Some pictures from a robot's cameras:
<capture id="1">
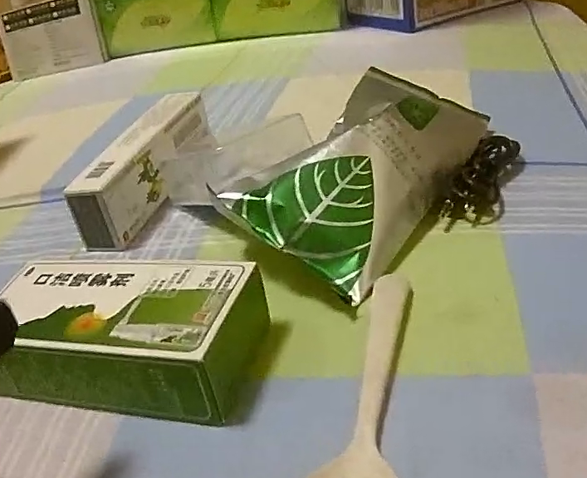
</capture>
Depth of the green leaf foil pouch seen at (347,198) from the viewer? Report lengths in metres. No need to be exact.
0.27 m
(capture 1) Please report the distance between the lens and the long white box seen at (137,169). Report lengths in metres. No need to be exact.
0.34 m
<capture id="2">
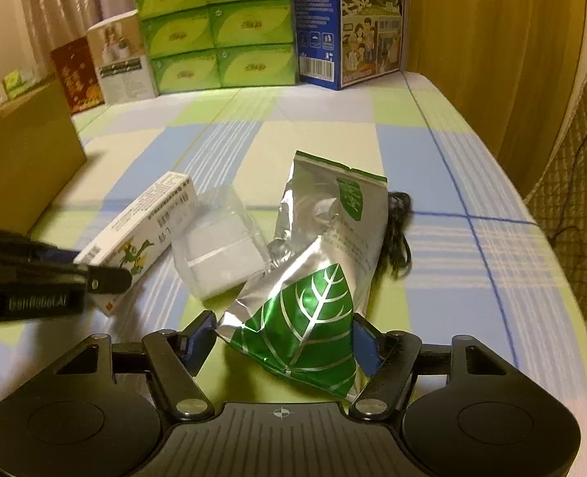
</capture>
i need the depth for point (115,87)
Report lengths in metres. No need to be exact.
0.48 m
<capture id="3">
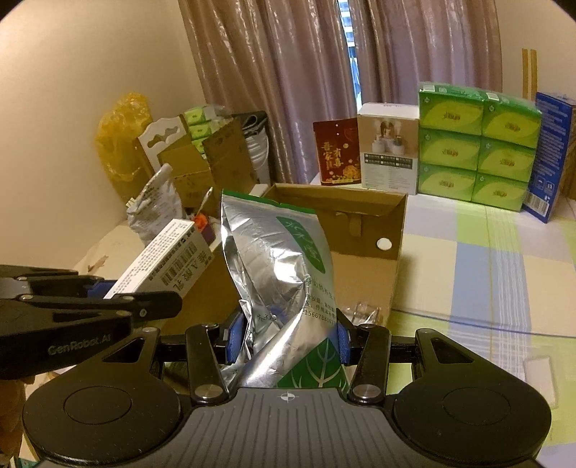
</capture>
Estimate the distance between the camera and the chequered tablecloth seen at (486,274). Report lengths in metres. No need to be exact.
0.36 m
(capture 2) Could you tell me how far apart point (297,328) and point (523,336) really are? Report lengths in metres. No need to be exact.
0.17 m
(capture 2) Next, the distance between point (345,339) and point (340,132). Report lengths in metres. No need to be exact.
0.29 m
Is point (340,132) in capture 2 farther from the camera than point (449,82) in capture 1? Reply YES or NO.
NO
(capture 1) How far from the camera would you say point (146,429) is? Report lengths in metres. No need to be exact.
0.21 m
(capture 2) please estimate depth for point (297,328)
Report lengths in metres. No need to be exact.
0.13 m
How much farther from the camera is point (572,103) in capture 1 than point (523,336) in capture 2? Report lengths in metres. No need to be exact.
0.25 m
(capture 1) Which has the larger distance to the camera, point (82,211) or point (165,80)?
point (165,80)
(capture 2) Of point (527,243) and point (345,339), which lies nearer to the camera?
point (345,339)
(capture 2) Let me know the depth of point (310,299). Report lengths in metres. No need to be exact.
0.13 m
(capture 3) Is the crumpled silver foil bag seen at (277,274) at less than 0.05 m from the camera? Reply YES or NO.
NO
